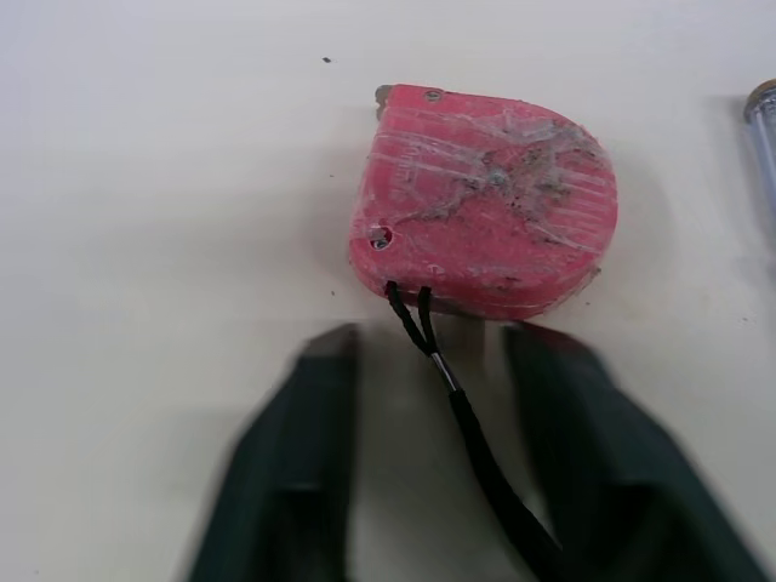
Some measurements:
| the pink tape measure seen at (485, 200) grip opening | 5.4 cm. |
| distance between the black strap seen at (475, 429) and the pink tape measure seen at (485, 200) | 4.7 cm. |
